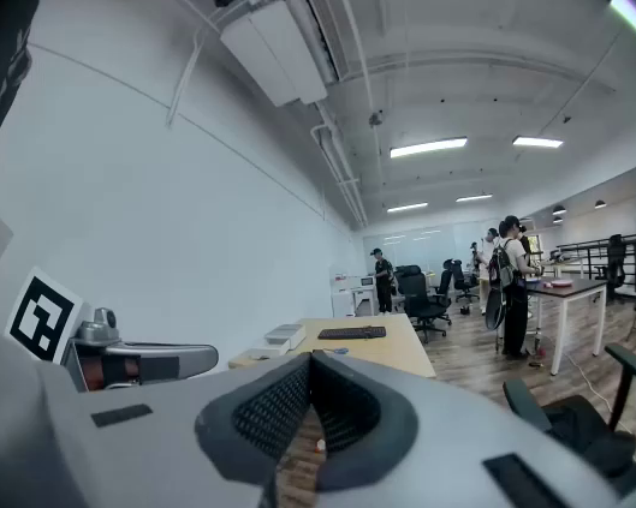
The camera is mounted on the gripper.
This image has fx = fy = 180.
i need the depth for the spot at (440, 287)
9.1 ft.
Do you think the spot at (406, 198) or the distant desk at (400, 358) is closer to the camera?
the distant desk at (400, 358)
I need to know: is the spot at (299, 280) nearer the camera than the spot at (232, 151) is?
No.
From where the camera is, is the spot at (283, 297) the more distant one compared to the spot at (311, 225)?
No.
